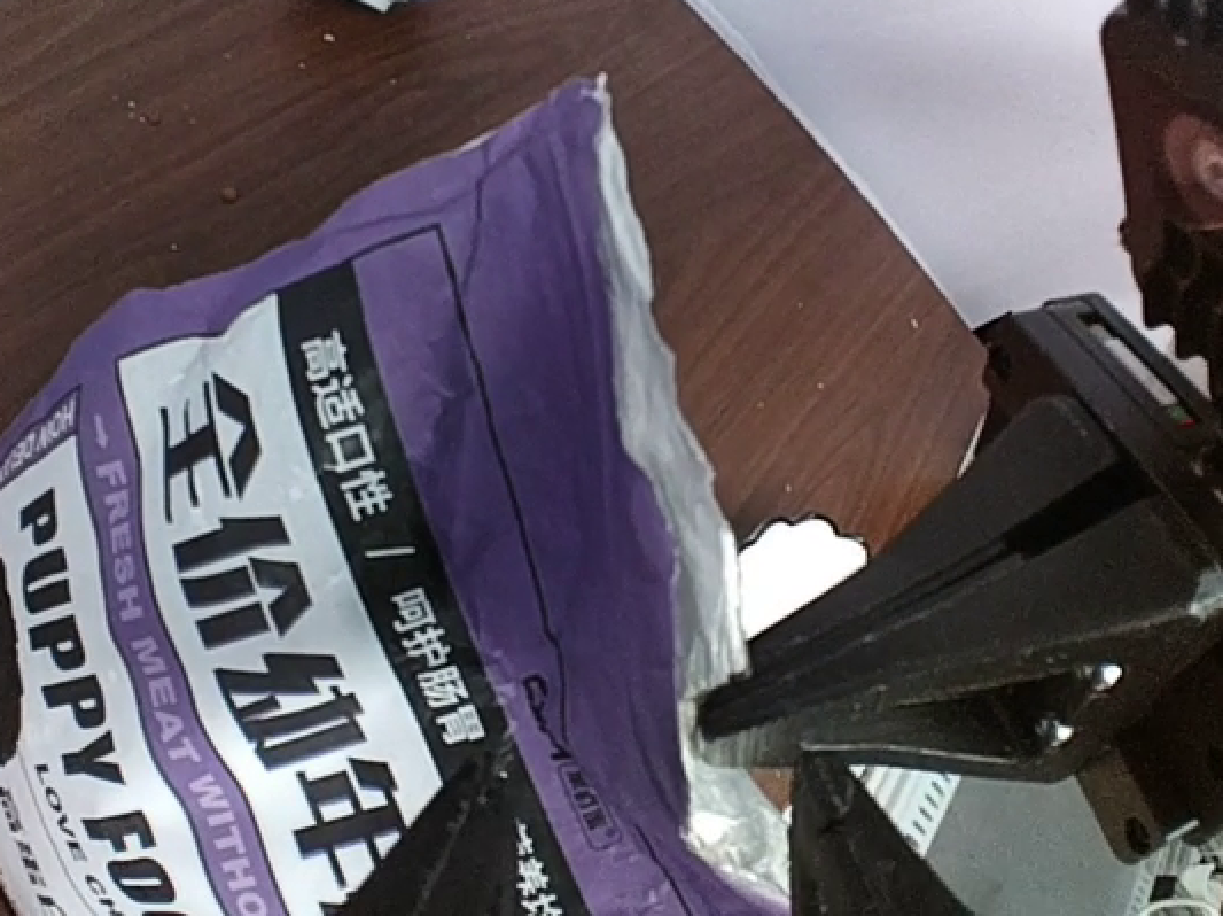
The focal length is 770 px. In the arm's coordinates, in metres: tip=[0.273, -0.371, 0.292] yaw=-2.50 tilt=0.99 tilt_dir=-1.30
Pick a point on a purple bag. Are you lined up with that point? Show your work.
Purple bag: at (354, 508)
Spot straight below the gripper: (528, 775)
Offset right in the picture: about -0.037 m
Offset up in the picture: about 0.047 m
Picture right, in the arm's axes = (cos(yaw), sin(yaw)) = (cos(-2.50), sin(-2.50)) = (-0.801, -0.598)
Picture up, in the arm's axes = (-sin(yaw), cos(yaw)) = (0.598, -0.801)
Move = offset right * picture right + offset up * picture up = -0.037 * (-0.801, -0.598) + 0.047 * (0.598, -0.801) = (0.058, -0.016) m
Goal = tip + move = (0.273, -0.371) + (0.058, -0.016) = (0.331, -0.387) m
Distance to move = sqrt(0.058^2 + (-0.016)^2) = 0.060 m
Lined up (within 0.02 m)? 0.060 >= 0.02, so no
